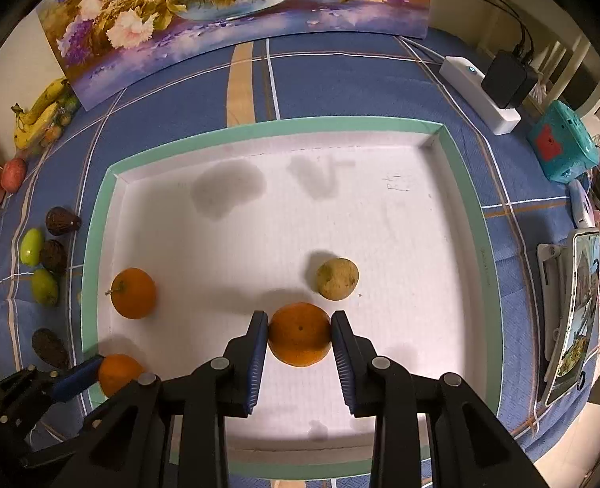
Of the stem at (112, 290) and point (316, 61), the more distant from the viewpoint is point (316, 61).
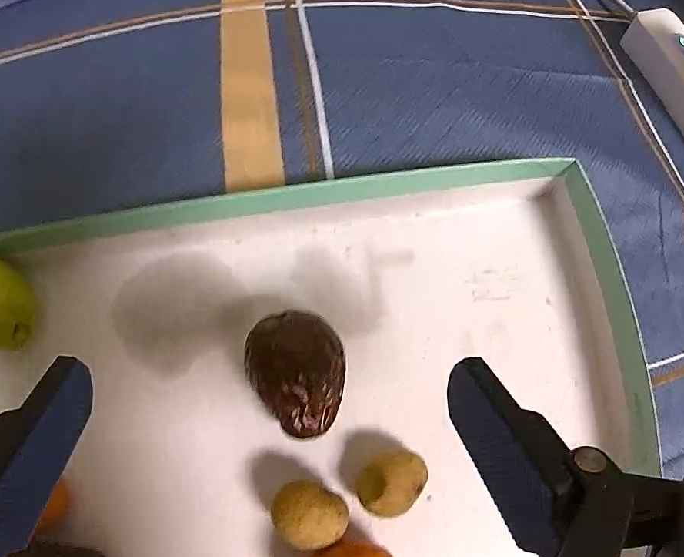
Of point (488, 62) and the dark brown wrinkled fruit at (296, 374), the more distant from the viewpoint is point (488, 62).
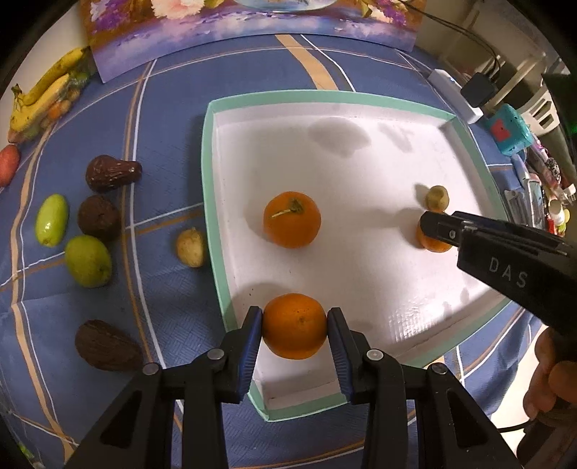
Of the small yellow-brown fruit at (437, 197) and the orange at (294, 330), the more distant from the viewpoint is the small yellow-brown fruit.
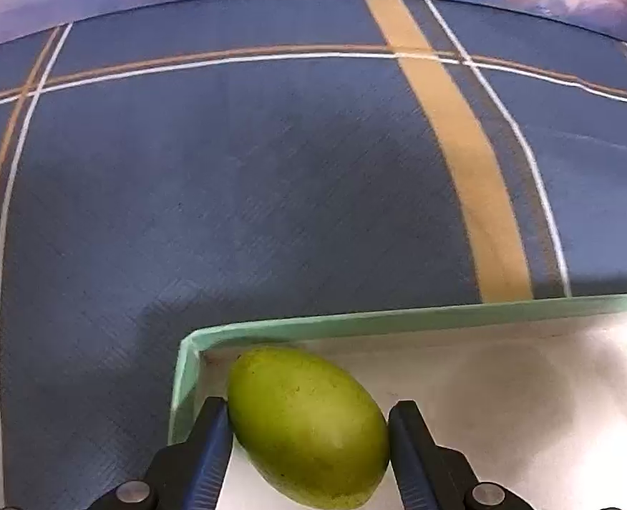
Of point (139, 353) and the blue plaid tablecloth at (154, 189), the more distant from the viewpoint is the blue plaid tablecloth at (154, 189).
